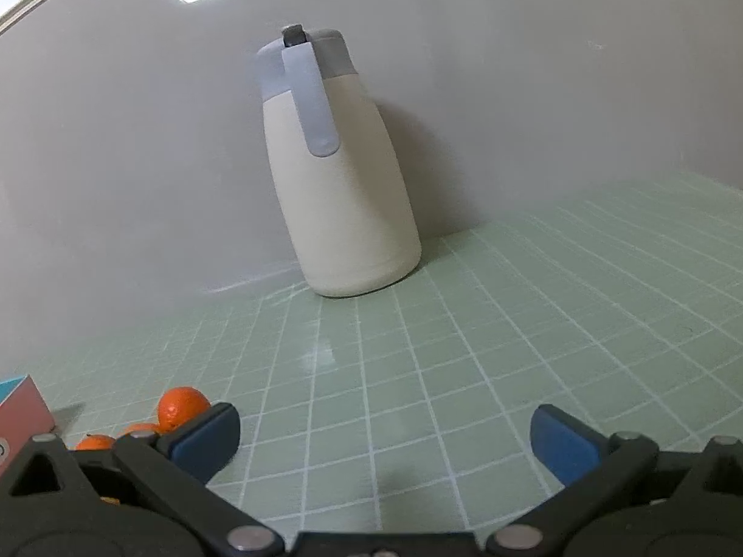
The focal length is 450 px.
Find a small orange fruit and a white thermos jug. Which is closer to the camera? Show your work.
Small orange fruit: at (179, 405), depth ≈ 25.8 cm
White thermos jug: at (342, 194), depth ≈ 39.9 cm
Compare the depths: 25.8 < 39.9
Closer: small orange fruit
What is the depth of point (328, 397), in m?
0.288
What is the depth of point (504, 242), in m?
0.464
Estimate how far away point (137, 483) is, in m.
0.070
